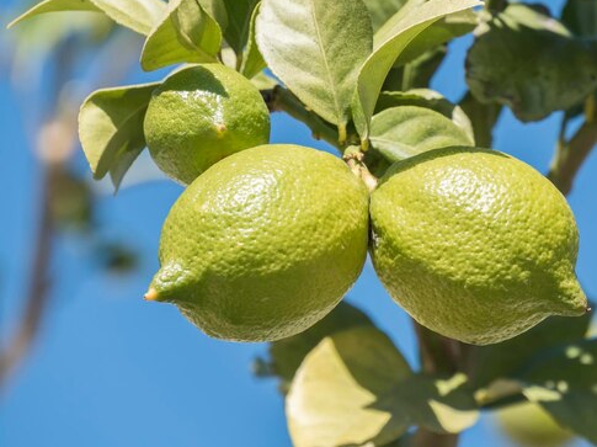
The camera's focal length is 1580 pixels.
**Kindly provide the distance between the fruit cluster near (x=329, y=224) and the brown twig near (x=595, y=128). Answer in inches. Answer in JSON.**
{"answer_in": 8.4}

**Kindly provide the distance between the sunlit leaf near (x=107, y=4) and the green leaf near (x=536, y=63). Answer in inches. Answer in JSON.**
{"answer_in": 7.3}

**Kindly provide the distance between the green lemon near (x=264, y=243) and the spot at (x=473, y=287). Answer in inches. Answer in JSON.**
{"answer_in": 2.7}

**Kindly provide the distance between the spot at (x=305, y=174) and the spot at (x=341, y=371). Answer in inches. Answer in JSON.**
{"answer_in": 6.8}

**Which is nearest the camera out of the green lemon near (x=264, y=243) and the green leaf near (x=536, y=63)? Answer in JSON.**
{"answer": "green lemon"}

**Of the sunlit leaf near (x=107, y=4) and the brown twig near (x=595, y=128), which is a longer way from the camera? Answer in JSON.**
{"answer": "brown twig"}

